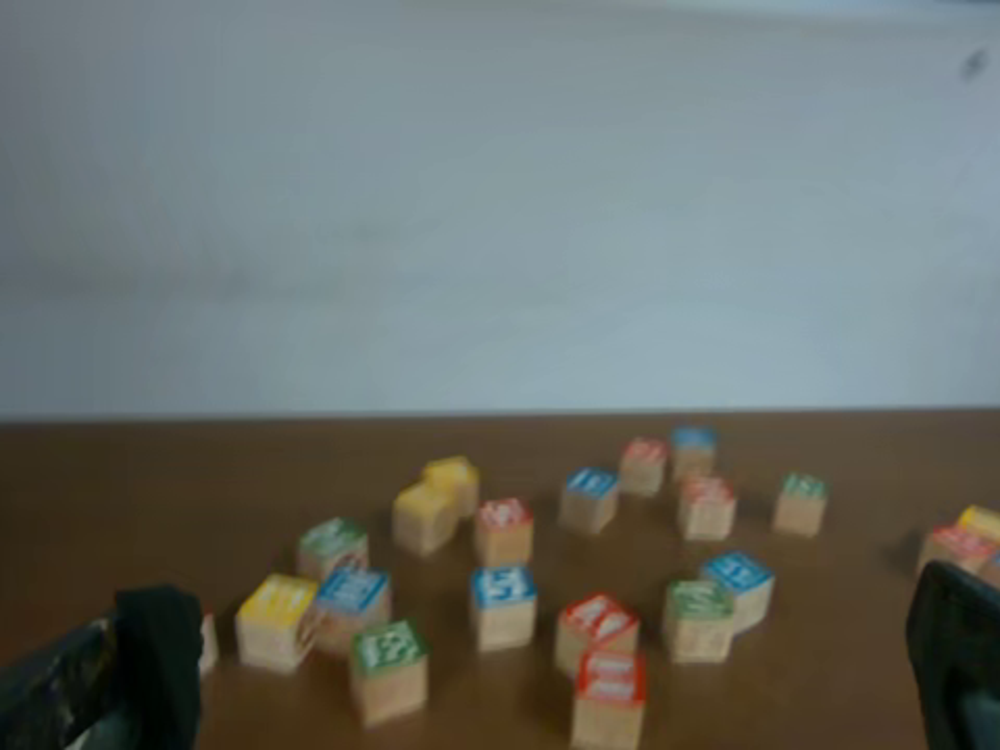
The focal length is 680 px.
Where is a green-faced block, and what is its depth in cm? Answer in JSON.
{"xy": [388, 644], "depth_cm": 32.9}
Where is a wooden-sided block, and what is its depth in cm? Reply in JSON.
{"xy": [609, 684], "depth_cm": 31.2}
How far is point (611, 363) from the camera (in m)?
0.652
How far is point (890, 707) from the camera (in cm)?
34.5
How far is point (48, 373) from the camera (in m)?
0.582
